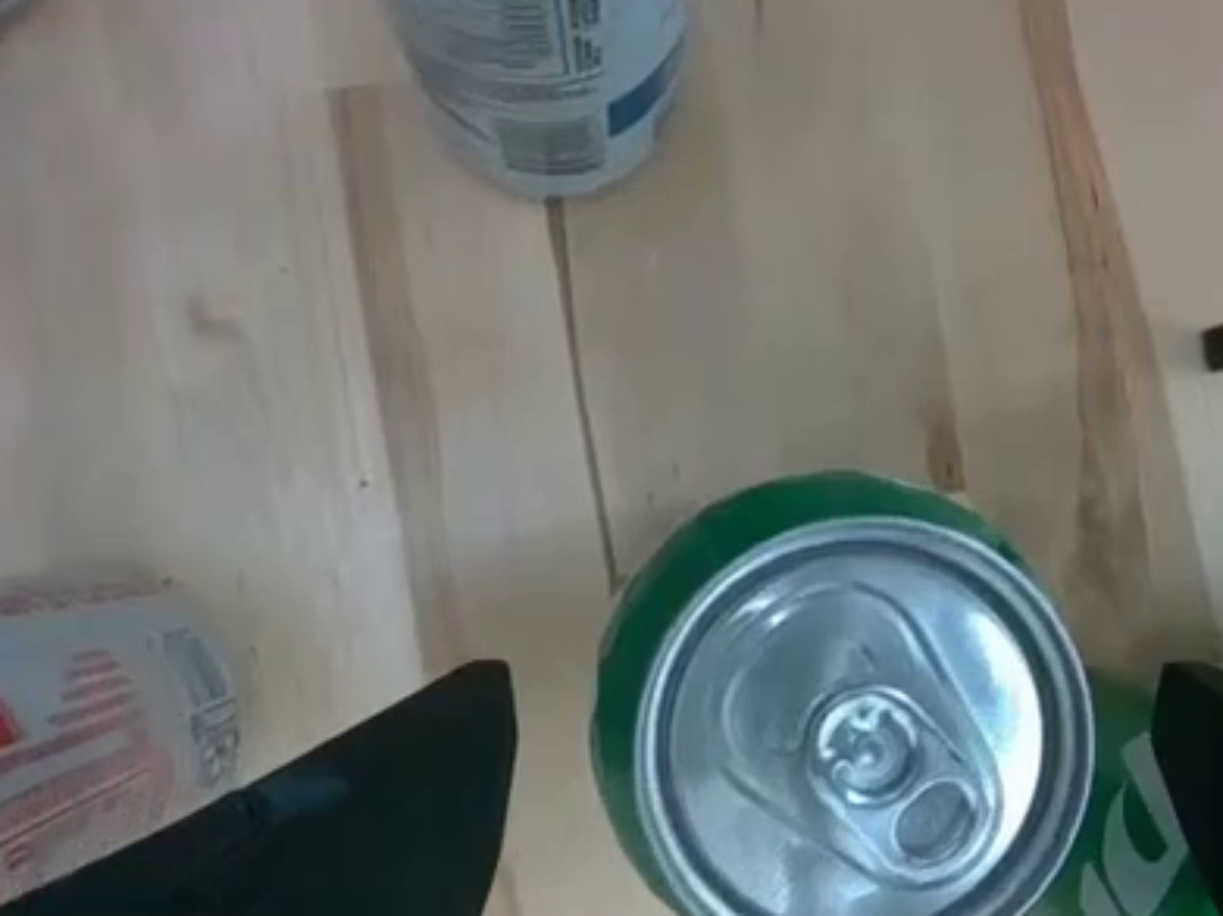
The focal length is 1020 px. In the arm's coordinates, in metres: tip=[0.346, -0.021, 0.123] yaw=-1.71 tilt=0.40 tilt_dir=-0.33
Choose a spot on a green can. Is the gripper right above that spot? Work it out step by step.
Green can: at (839, 729)
Spot straight below the gripper: (855, 704)
Gap right in the picture: about -0.003 m
Gap up in the picture: about -0.003 m
Picture right, in the arm's axes = (cos(yaw), sin(yaw)) = (cos(-1.71), sin(-1.71)) = (-0.139, -0.990)
Picture up, in the arm's axes = (-sin(yaw), cos(yaw)) = (0.990, -0.139)
Move = gap right * picture right + gap up * picture up = -0.003 * (-0.139, -0.990) + (-0.003) * (0.990, -0.139) = (-0.003, 0.003) m
New position = tip + move = (0.346, -0.021) + (-0.003, 0.003) = (0.343, -0.018) m
Distance to move = sqrt((-0.003)^2 + 0.003^2) = 0.004 m
Lined up (within 0.02 m)? 0.004 < 0.02, so yes
